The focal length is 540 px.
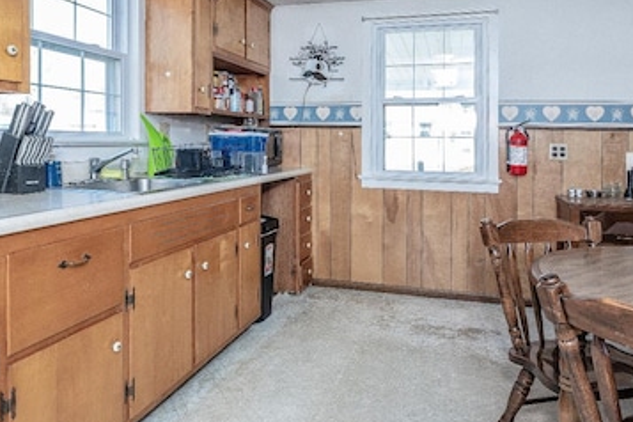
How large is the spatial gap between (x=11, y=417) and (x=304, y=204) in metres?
2.74

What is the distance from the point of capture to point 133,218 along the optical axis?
6.67 feet

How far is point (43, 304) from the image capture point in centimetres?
164

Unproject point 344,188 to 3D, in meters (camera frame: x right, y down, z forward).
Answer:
(0.23, -0.19, 4.29)

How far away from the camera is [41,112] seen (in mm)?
2248

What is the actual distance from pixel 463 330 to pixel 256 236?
141 cm

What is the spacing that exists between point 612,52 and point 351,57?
1.87 meters

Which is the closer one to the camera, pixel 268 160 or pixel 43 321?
pixel 43 321

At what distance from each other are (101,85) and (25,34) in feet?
3.64

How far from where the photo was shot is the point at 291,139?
14.4 ft

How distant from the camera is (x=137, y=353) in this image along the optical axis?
2.12 m

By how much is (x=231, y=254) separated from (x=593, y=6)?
3023 mm

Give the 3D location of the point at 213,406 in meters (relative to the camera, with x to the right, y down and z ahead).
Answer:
(-0.45, 0.85, 2.41)

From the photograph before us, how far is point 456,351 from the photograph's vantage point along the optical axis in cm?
302

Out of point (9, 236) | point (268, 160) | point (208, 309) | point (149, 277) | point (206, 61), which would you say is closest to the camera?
point (9, 236)

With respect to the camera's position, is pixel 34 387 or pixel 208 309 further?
pixel 208 309

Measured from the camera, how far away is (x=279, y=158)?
166 inches

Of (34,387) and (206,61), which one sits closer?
(34,387)

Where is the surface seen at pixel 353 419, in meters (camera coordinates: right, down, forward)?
(0.16, 0.87, 2.31)

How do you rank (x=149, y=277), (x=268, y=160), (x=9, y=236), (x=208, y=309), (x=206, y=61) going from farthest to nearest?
(x=268, y=160) > (x=206, y=61) > (x=208, y=309) > (x=149, y=277) > (x=9, y=236)

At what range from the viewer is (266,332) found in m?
3.31

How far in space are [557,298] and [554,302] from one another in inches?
0.5

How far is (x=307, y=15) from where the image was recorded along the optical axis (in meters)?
4.25
